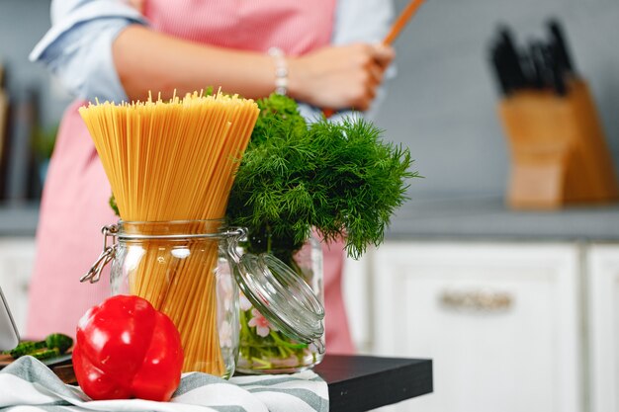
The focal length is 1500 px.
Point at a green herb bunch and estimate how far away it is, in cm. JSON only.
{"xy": [315, 182], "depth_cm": 138.7}
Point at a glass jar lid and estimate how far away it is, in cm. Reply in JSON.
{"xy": [281, 296], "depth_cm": 136.3}
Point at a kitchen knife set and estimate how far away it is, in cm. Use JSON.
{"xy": [550, 124], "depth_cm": 301.9}
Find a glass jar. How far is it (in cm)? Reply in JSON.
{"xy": [211, 288], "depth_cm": 135.2}
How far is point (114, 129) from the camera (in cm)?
132.5
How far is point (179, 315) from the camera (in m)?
1.347
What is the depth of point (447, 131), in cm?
360.3
